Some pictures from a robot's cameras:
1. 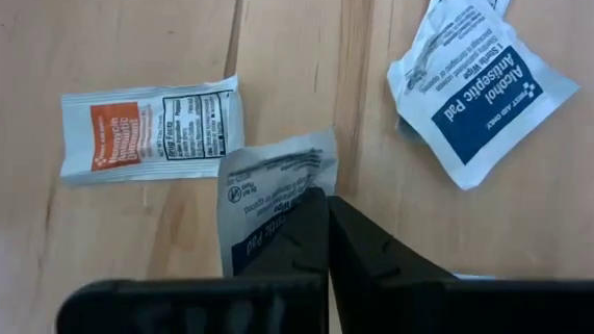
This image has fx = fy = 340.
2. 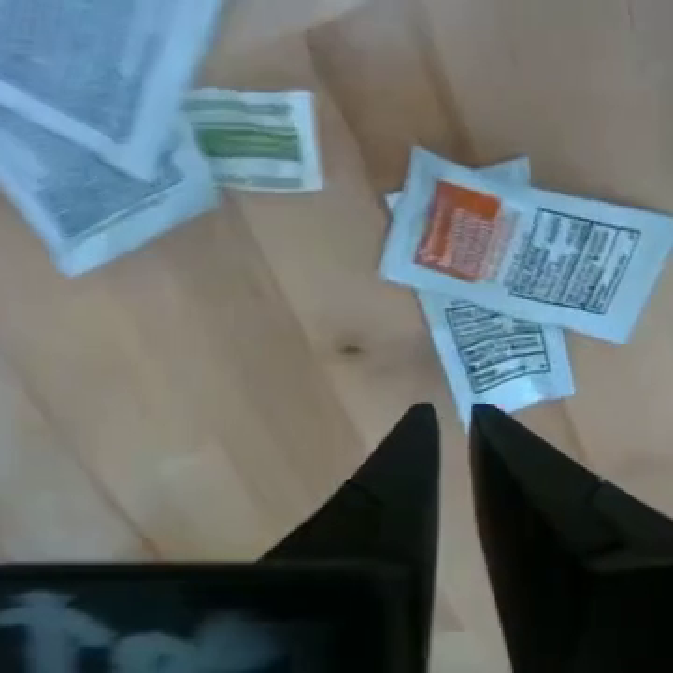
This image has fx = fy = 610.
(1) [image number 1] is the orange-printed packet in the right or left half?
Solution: left
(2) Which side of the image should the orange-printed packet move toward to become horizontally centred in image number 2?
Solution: left
